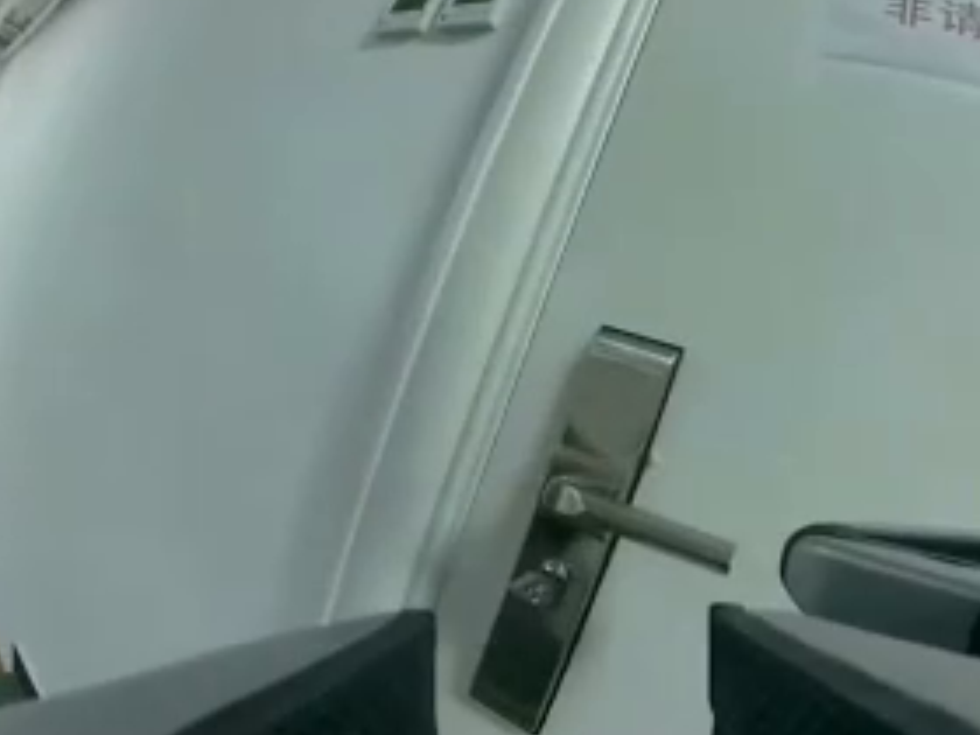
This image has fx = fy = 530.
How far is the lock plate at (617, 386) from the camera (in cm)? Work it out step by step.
Physical size: about 6.4 cm
Opposite edges: (533, 515), (612, 543)
Apparent size = sqrt((612 - 533)^2 + (543 - 515)^2) = 84 px
Distance from the camera = focal length * physical size / apparent size = 530 * 6.4 / 84 = 40.4 cm
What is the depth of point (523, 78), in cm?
47.0
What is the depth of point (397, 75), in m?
0.585
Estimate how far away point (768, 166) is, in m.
0.393
